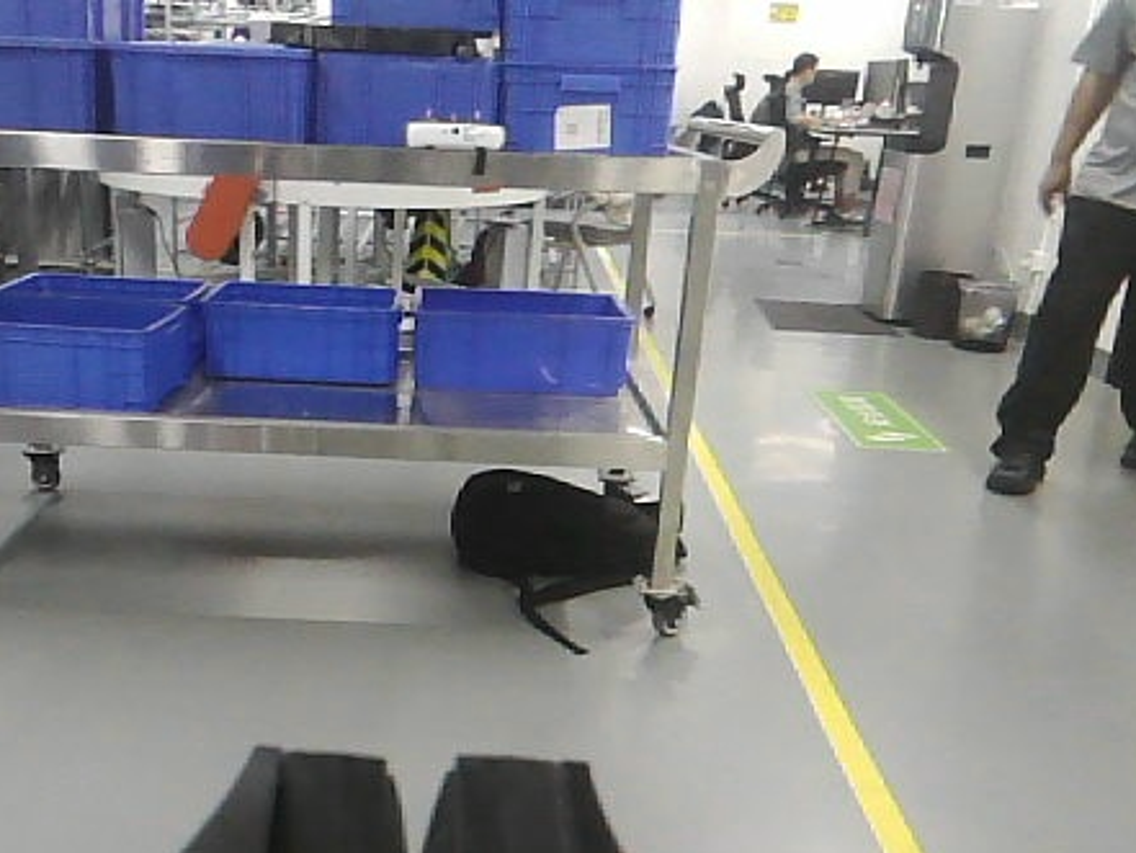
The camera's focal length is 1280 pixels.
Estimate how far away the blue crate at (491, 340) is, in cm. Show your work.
Real span: about 43.4 cm
Endpoints: (415, 337), (629, 346)
Span in the image = sqrt((629 - 415)^2 + (346 - 337)^2) = 214 px
Depth = focal length * real span / span in the image = 1280 * 43.4 / 214 = 259.6 cm
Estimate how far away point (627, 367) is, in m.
2.665
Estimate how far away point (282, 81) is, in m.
2.183
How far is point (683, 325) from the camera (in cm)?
222.8
